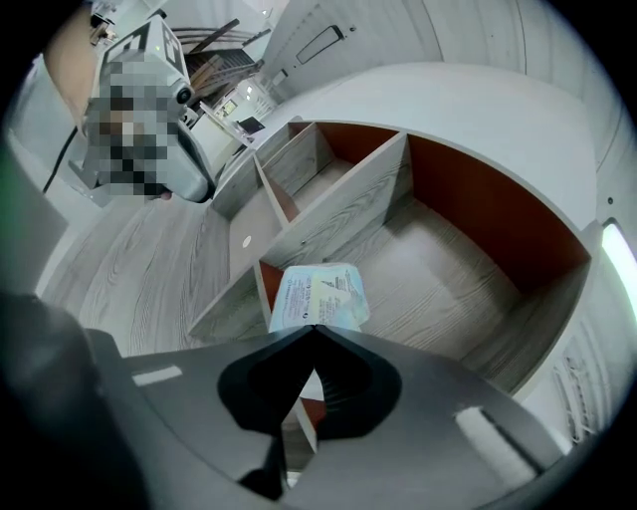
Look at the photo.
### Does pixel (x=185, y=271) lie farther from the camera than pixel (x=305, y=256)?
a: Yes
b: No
a: Yes

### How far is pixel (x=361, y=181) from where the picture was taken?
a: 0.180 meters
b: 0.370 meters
a: 0.180 meters

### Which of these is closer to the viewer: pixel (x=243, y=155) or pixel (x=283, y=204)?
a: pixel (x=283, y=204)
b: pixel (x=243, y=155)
a: pixel (x=283, y=204)

